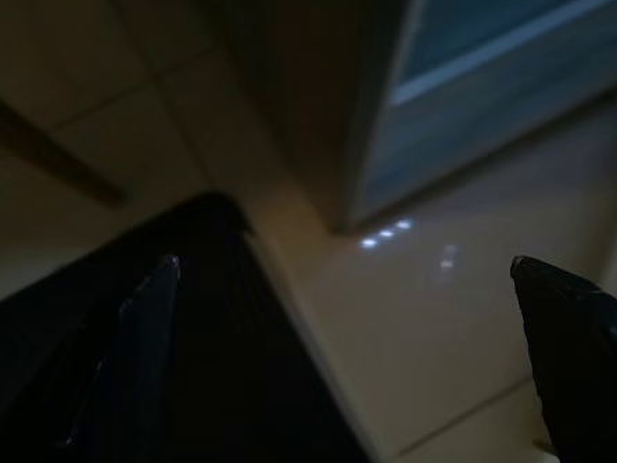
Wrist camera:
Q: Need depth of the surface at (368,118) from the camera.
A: About 32.7 cm.
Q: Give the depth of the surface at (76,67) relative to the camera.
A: About 83.4 cm.
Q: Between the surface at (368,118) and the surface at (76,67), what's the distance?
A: About 66.3 cm.
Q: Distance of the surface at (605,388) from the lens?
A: About 7.5 cm.
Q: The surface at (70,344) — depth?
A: About 7.7 cm.
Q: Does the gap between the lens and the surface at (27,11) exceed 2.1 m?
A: No.
